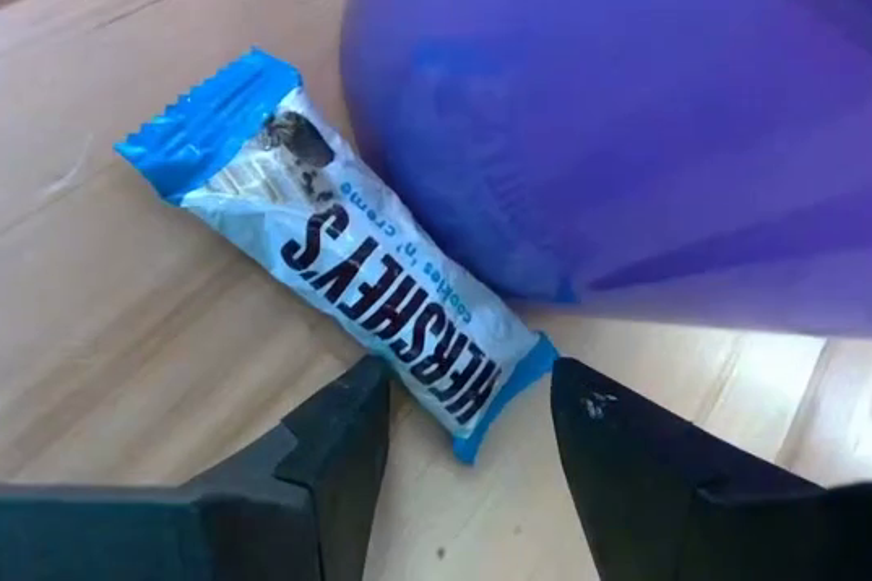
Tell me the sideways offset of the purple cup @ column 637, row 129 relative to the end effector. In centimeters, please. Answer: That's 1.5 centimetres right.
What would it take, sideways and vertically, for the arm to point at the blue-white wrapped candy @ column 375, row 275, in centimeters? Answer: Shift 1.9 centimetres left and 2.6 centimetres up.
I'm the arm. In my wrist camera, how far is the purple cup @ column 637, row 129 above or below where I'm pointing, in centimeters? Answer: 5.2 centimetres up in the tool frame.
